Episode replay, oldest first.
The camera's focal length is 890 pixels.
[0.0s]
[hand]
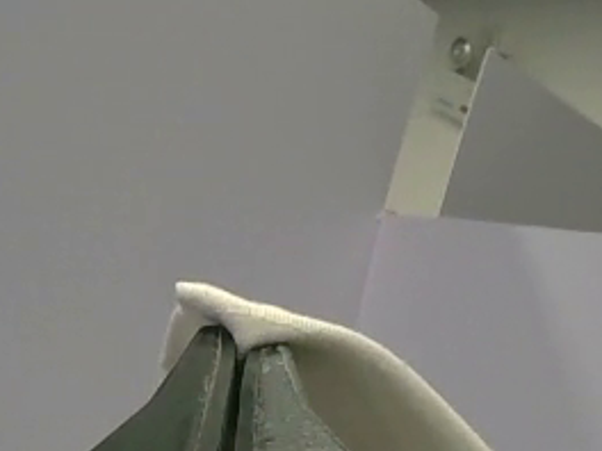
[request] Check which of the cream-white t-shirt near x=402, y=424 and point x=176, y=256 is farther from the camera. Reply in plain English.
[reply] That's point x=176, y=256.
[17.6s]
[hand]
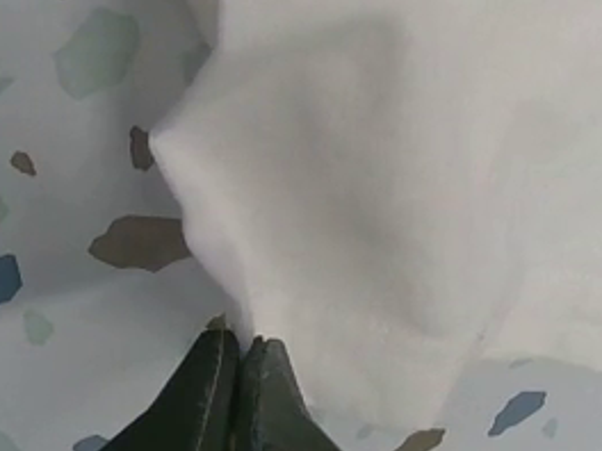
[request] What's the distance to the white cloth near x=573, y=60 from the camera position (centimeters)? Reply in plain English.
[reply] The white cloth near x=573, y=60 sits about 15.3 cm away.
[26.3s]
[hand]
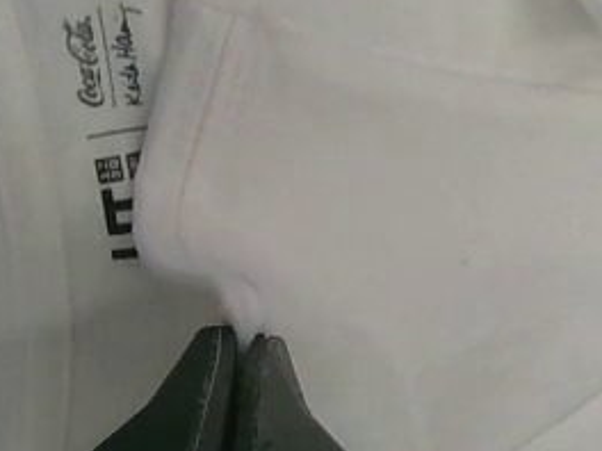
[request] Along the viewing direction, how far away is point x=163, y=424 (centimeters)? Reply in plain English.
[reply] Roughly 10.1 cm from the viewpoint.
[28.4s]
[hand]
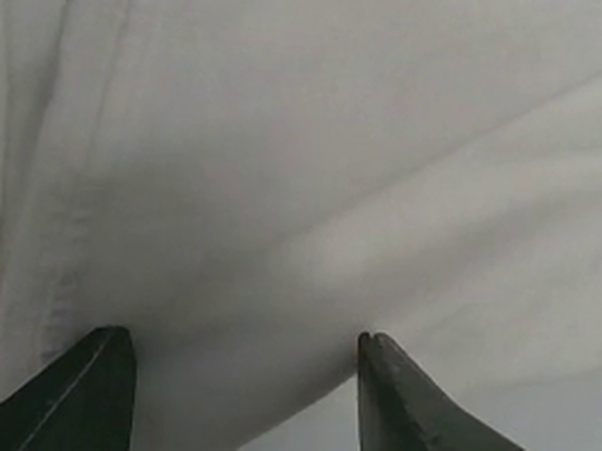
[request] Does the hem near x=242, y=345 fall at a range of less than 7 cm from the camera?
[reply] nope
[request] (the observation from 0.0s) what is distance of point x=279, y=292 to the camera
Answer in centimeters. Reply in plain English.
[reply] Point x=279, y=292 sits about 103.7 cm away.
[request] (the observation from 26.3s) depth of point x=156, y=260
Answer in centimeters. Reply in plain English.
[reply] The camera is 17.1 cm from point x=156, y=260.
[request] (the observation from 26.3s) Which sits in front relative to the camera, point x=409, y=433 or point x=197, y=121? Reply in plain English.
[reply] Point x=197, y=121 is closer to the camera.
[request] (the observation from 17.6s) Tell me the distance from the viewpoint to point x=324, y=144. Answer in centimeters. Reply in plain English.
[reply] About 13.3 cm from the camera.
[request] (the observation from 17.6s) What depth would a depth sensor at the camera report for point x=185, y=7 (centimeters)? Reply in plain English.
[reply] 14.1 cm or so.
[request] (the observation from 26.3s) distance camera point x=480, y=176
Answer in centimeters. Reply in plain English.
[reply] Its depth is about 19.2 cm.
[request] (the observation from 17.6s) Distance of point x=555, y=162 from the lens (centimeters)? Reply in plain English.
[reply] It's roughly 16.7 cm from the lens.
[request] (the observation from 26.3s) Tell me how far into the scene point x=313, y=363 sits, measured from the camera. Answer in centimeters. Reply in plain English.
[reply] Around 18.6 cm.
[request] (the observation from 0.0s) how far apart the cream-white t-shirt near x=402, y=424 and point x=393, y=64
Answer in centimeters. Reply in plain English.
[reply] roughly 104.7 cm
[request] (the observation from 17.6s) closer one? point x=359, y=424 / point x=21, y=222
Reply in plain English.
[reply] I'd say point x=21, y=222.
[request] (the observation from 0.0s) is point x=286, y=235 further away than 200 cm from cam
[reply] nope
